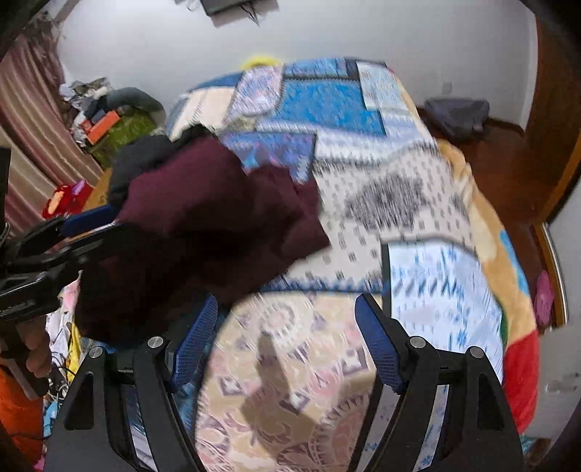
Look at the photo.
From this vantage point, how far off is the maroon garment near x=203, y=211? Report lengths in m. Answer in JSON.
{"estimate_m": 0.13}
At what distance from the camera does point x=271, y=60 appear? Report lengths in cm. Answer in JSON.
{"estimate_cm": 108}
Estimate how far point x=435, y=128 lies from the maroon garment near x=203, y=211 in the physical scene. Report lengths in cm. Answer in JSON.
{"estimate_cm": 157}
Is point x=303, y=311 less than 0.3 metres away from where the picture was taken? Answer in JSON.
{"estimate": true}
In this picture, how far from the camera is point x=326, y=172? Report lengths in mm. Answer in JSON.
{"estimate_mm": 339}
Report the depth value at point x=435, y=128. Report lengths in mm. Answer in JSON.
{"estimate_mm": 1071}
